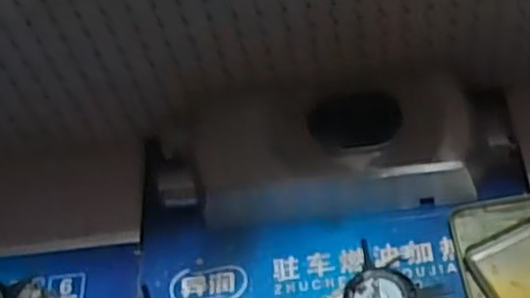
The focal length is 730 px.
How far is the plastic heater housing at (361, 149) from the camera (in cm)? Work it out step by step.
Endpoints: (154, 165), (512, 133)
Real span ≈ 37.8 cm
Span in pixels = √((512 − 154)² + (165 − 133)²) = 359 px
Distance from the camera = focal length × real span ÷ span in pixels = 730 × 37.8 ÷ 359 = 76.9 cm
